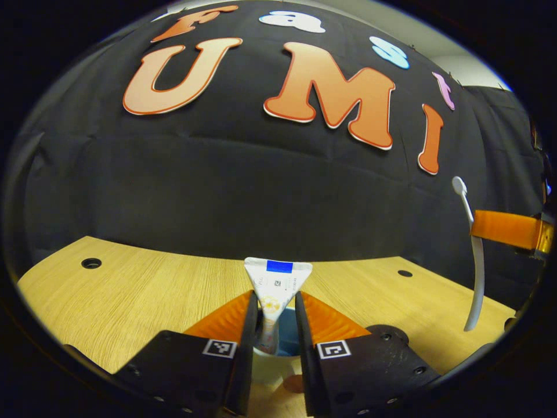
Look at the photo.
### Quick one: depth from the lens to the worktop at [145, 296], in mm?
about 233 millimetres

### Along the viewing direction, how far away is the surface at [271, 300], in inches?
about 5.1 inches

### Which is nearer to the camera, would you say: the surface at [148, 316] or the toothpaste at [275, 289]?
the toothpaste at [275, 289]

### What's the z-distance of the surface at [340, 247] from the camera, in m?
about 0.506 metres

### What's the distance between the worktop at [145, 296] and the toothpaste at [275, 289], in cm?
about 27.6 centimetres

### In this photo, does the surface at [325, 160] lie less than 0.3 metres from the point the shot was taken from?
no

